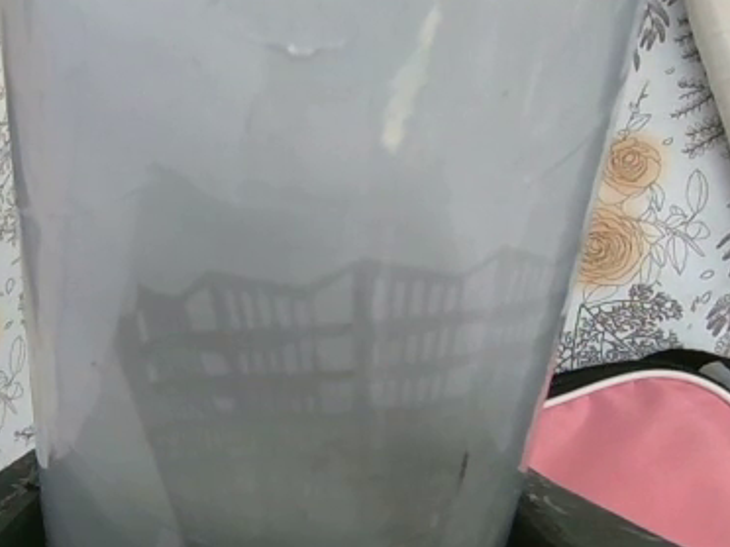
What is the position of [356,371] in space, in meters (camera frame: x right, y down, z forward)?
(-0.001, 0.009, 0.068)

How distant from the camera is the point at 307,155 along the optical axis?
0.061m

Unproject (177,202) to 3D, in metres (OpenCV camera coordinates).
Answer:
(-0.015, -0.006, 0.062)

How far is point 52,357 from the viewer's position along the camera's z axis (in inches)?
2.92

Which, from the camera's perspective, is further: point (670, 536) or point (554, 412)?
point (554, 412)

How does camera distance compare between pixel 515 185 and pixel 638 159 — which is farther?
pixel 638 159

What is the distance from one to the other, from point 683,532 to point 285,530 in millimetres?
255

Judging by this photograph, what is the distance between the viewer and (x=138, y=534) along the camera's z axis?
0.074 metres

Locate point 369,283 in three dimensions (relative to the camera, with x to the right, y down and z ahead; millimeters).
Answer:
(0, 1, 65)

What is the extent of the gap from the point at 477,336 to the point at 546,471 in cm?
24.8

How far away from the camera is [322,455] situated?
0.231 ft

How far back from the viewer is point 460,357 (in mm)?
72

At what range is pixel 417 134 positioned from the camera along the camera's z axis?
0.062m

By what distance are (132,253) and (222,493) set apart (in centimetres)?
2.4

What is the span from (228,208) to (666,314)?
1.007 feet

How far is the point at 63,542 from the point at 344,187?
0.185 feet

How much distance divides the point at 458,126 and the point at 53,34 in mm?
34

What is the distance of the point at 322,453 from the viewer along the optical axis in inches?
2.77

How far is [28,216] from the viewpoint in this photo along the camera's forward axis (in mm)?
72

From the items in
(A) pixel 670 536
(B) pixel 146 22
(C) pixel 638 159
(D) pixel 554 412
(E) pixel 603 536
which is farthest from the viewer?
(C) pixel 638 159

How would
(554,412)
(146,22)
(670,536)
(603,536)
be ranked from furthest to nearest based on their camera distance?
(554,412) > (670,536) > (603,536) > (146,22)

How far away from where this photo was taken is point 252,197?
0.062 metres
